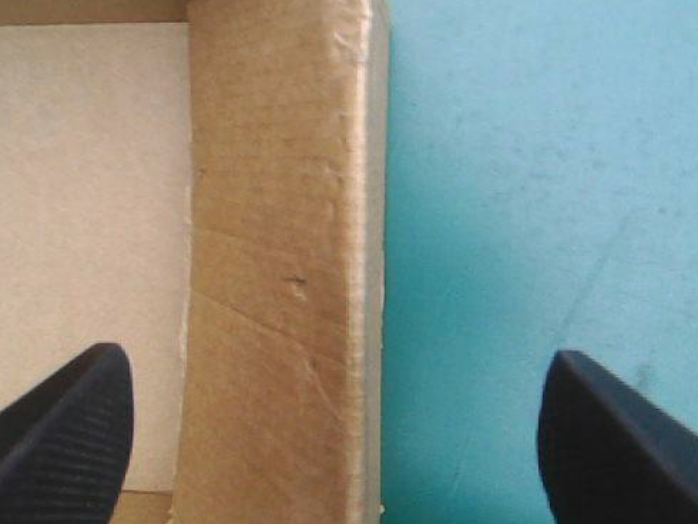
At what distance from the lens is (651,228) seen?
0.245 metres

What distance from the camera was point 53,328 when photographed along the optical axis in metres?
0.271

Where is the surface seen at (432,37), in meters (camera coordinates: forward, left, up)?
(0.248, -0.030, 0.080)

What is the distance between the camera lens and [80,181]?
26.5cm

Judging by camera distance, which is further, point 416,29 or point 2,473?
point 416,29

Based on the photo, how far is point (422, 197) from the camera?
0.252m

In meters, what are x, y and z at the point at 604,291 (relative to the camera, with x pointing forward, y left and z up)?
(0.249, -0.088, -0.010)

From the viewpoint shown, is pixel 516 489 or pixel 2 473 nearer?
pixel 2 473

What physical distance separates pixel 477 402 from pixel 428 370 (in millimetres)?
20

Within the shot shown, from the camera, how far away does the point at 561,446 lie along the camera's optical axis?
0.374 feet

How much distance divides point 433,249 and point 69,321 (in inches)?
5.55

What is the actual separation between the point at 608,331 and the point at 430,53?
11.5 centimetres

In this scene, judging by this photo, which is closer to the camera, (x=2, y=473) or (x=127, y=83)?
(x=2, y=473)

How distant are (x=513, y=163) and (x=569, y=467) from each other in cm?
15.3

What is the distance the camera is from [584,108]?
0.802 feet

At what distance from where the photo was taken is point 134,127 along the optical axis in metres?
0.261

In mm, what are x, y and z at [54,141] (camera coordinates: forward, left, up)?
(265, 112, 46)

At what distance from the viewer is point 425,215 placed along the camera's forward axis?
0.830 ft

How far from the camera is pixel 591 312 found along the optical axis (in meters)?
0.250

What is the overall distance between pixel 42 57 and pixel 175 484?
166mm

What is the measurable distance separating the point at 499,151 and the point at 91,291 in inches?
6.32
